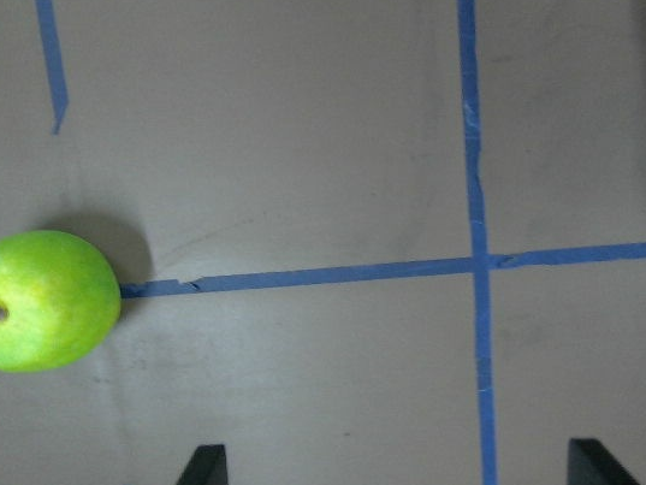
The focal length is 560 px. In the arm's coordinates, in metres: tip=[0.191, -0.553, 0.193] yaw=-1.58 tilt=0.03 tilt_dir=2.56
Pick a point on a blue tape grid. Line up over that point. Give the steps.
Blue tape grid: at (476, 265)
Where the gripper would land: (377, 302)
Gap right in the image ≈ 0.062 m
Gap up in the image ≈ 0.023 m
Image right, in the arm's axes = (cos(yaw), sin(yaw)) = (cos(-1.58), sin(-1.58)) = (-0.009, -1.000)
Image up, in the arm's axes = (-sin(yaw), cos(yaw)) = (1.000, -0.009)
Move = gap right · image right + gap up · image up = 0.062 · (-0.009, -1.000) + 0.023 · (1.000, -0.009) = (0.022, -0.062) m
Goal = tip + move = (0.191, -0.553) + (0.022, -0.062) = (0.213, -0.615) m
Distance to move = √(0.022² + (-0.062)²) = 0.066 m
Lined up before moving (within 0.02 m)? 0.066 ≥ 0.02, so no
